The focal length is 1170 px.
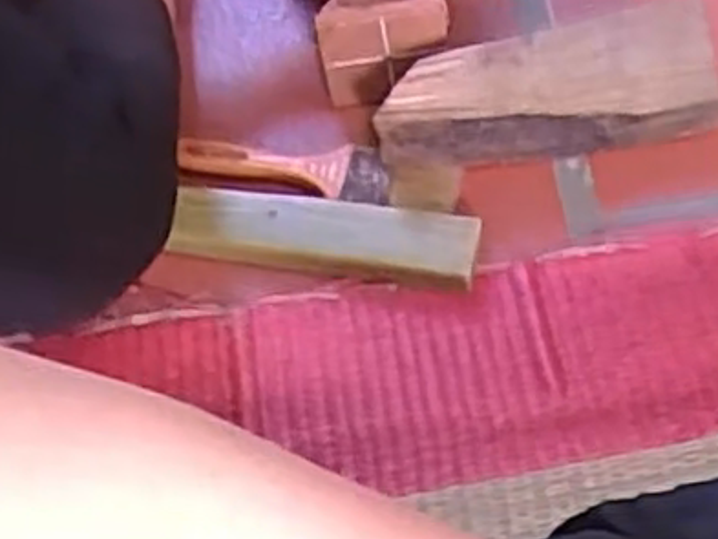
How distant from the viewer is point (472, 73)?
2.047ft

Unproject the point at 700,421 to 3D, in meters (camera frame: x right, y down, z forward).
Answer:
(0.171, 0.076, 0.569)

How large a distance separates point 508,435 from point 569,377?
1.66 inches

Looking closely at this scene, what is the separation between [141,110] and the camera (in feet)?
1.896

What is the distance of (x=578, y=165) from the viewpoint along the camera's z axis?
0.657m

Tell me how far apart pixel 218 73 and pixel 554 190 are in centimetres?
22.4

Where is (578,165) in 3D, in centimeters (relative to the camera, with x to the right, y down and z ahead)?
(12.6, -6.0, 65.7)

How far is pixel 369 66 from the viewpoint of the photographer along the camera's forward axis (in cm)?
66.9

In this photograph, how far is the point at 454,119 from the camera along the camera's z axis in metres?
0.626

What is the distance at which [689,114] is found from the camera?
63.9cm

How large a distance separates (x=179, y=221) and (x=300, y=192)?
6.7 centimetres

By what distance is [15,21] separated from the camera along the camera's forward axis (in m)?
0.588

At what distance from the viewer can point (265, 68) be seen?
0.720 meters

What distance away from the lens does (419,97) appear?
2.019ft

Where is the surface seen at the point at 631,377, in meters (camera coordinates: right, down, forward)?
(0.137, 0.054, 0.578)

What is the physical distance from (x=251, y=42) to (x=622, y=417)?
334 millimetres
